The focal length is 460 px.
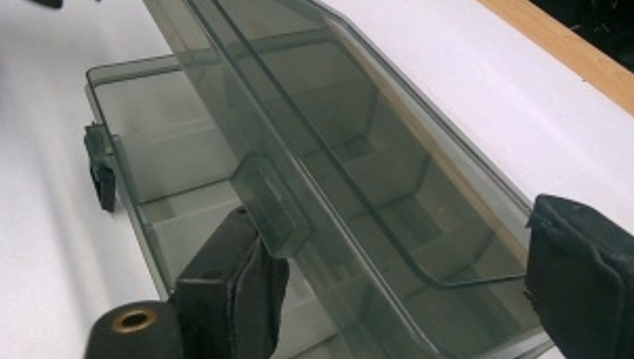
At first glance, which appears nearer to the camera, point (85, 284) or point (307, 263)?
point (307, 263)

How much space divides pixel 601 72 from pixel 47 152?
42.1 centimetres

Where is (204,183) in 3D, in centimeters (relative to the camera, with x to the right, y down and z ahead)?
(-5.4, 0.2, 23.1)

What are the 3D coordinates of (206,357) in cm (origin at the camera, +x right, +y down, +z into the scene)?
(-1.6, 2.5, 6.6)

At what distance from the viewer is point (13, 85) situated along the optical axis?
26.8cm

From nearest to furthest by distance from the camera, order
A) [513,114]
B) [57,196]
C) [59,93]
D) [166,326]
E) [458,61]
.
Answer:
[166,326], [57,196], [59,93], [513,114], [458,61]

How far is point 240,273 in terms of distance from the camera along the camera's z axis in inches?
2.67

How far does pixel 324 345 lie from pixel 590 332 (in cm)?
12.6

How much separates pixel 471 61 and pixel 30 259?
298 millimetres

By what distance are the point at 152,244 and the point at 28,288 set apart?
0.225ft

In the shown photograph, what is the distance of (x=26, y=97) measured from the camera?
0.26 meters

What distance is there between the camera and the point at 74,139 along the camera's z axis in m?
0.24

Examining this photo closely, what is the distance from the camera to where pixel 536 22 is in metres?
0.44

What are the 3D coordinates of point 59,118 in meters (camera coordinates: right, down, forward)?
(-0.132, -0.031, 0.253)

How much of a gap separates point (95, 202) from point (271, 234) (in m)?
0.17

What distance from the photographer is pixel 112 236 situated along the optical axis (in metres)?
0.21

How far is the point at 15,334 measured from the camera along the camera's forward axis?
0.17 metres

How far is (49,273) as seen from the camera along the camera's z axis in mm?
192

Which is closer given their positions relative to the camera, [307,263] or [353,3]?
[307,263]

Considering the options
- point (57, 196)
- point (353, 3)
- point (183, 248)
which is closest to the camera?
point (183, 248)

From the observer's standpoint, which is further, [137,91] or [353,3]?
[353,3]

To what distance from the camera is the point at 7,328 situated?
17.6 cm
